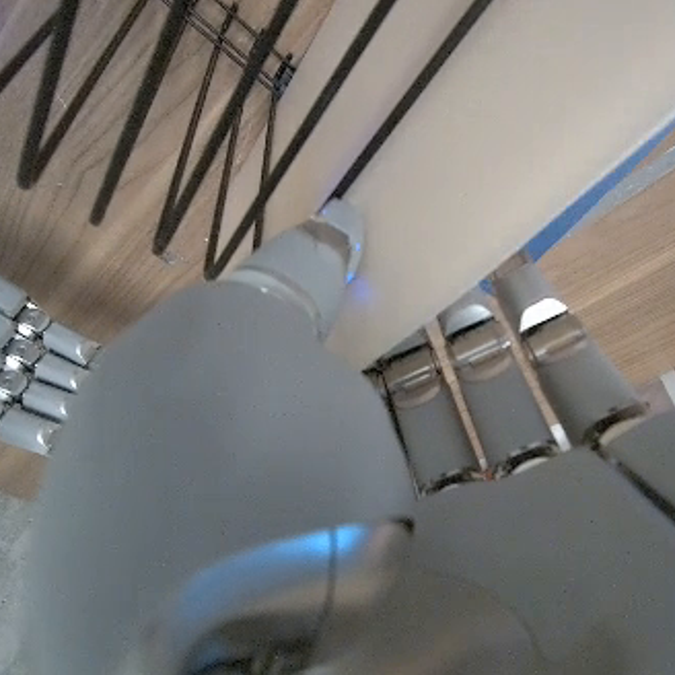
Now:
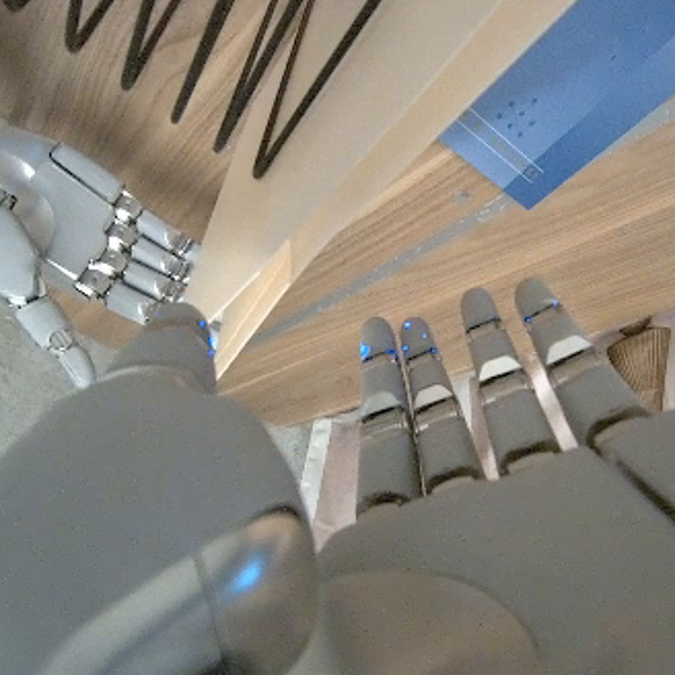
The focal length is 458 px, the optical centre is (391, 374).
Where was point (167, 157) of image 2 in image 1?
[101, 279]
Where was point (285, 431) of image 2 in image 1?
hidden
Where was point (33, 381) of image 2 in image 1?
out of view
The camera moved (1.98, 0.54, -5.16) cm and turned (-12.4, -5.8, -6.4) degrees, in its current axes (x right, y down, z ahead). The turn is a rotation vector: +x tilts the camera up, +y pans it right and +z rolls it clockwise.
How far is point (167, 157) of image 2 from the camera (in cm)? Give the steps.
In image 1: (101, 279)
Lens distortion: small, but non-square pixels can throw off triangulation
Estimated depth ≈ 45.9 cm
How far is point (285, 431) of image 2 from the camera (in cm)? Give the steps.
In image 1: hidden, so can't triangulate
Estimated depth ≈ 101.7 cm
